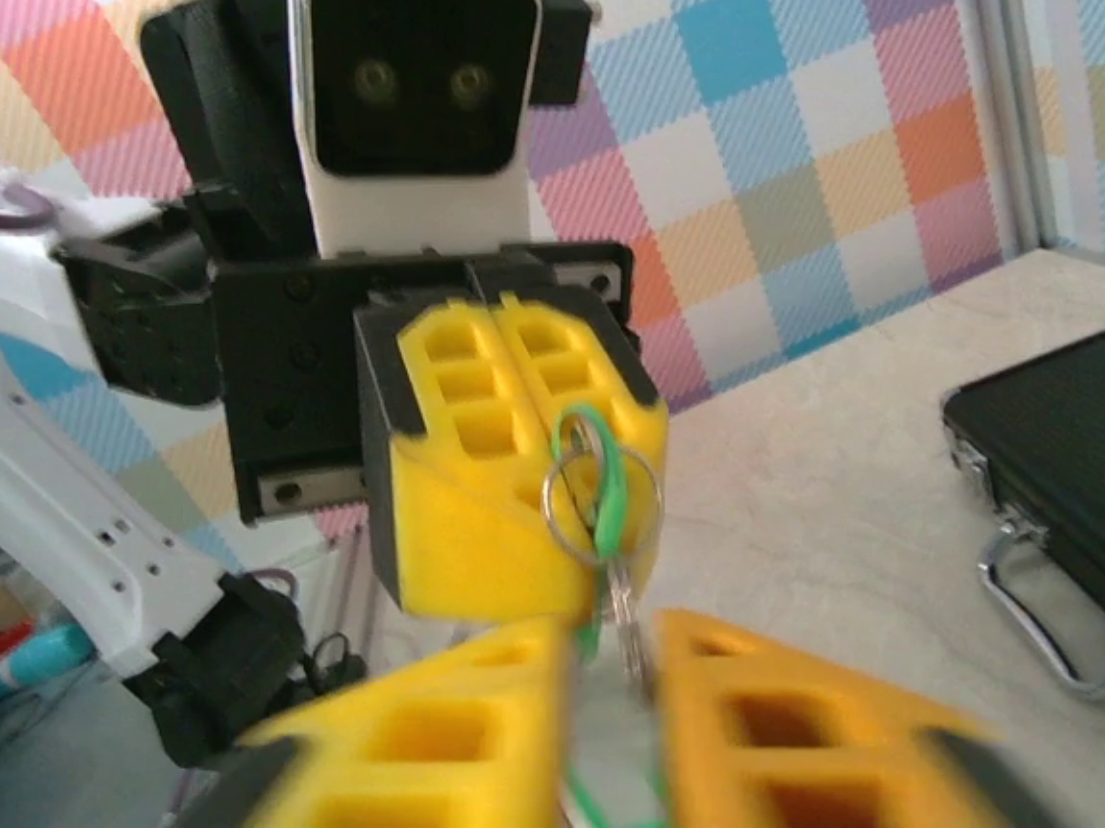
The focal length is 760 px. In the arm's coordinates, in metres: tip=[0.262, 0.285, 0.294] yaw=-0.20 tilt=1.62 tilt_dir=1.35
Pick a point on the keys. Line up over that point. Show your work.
Keys: at (625, 613)
Where the gripper would land: below the picture
Offset right in the picture: about -0.001 m
Offset up in the picture: about 0.019 m
Picture right, in the arm's axes = (cos(yaw), sin(yaw)) = (cos(-0.20), sin(-0.20)) = (0.980, -0.199)
Picture up, in the arm's axes = (-sin(yaw), cos(yaw)) = (0.199, 0.980)
Move = offset right * picture right + offset up * picture up = -0.001 * (0.980, -0.199) + 0.019 * (0.199, 0.980) = (0.003, 0.019) m
Goal = tip + move = (0.262, 0.285) + (0.003, 0.019) = (0.265, 0.304) m
Distance to move = sqrt(0.003^2 + 0.019^2) = 0.019 m
Lined up before moving (within 0.02 m)? 0.019 < 0.02, so yes
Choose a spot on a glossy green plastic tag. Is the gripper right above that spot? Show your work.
Glossy green plastic tag: at (604, 506)
Where the gripper would land: below the picture
Offset right in the picture: about 0.001 m
Offset up in the picture: about 0.024 m
Picture right, in the arm's axes = (cos(yaw), sin(yaw)) = (cos(-0.20), sin(-0.20)) = (0.980, -0.199)
Picture up, in the arm's axes = (-sin(yaw), cos(yaw)) = (0.199, 0.980)
Move = offset right * picture right + offset up * picture up = 0.001 * (0.980, -0.199) + 0.024 * (0.199, 0.980) = (0.006, 0.023) m
Goal = tip + move = (0.262, 0.285) + (0.006, 0.023) = (0.268, 0.308) m
Distance to move = sqrt(0.006^2 + 0.023^2) = 0.024 m
Lined up (within 0.02 m)? 0.024 >= 0.02, so no
